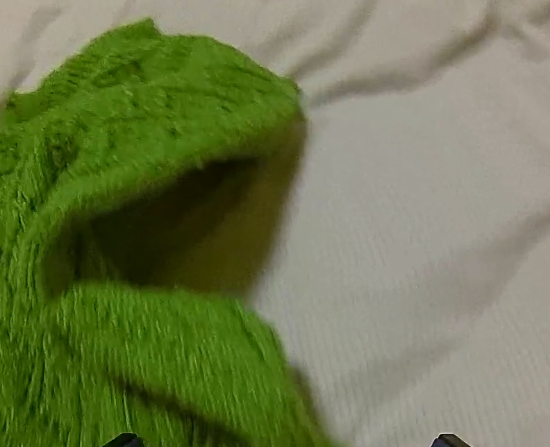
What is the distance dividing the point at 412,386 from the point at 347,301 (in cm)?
4.7

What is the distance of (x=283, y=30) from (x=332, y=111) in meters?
0.070

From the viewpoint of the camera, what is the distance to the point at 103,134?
0.212 meters

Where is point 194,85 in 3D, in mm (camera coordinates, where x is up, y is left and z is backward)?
(68, 38, -241)

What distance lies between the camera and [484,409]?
0.612ft

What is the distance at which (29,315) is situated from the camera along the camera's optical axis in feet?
0.589

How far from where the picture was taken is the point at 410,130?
25.6cm

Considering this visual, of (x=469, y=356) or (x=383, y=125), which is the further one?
(x=383, y=125)

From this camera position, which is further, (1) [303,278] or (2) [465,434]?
(1) [303,278]

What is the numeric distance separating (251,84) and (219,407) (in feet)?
0.513

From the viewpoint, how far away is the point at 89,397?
0.173 meters

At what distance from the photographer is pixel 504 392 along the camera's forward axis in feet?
0.615

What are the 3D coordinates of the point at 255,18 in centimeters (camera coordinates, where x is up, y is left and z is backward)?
(13.2, 1.3, -31.1)

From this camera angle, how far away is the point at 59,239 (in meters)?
0.187

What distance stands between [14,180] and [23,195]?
1.6 cm

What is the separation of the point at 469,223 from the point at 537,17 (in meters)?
0.150

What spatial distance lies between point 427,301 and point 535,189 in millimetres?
79

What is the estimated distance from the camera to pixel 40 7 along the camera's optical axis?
373mm

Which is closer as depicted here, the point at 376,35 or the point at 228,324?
the point at 228,324

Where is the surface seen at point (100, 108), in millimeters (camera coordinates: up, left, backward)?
(55, 79, -223)

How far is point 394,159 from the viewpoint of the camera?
9.84 inches
